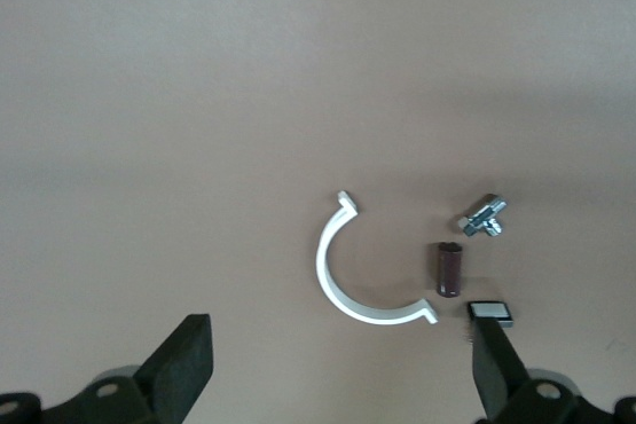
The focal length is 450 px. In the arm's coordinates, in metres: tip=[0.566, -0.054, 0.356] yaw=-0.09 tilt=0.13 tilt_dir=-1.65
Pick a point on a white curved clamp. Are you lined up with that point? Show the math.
White curved clamp: at (418, 311)
Where the gripper would land: (361, 157)
Error right in the picture ≈ 0.067 m
Error up in the picture ≈ -0.192 m
Picture right, in the arm's axes = (cos(yaw), sin(yaw)) = (cos(-0.09), sin(-0.09)) = (0.996, -0.090)
Picture up, in the arm's axes = (-sin(yaw), cos(yaw)) = (0.090, 0.996)
Move = error right × picture right + error up × picture up = 0.067 × (0.996, -0.090) + (-0.192) × (0.090, 0.996) = (0.049, -0.197) m
New position = tip + move = (0.566, -0.054) + (0.049, -0.197) = (0.615, -0.251) m
Distance to move = √(0.049² + (-0.197)²) = 0.203 m
Lined up (within 0.02 m)? 0.203 ≥ 0.02, so no
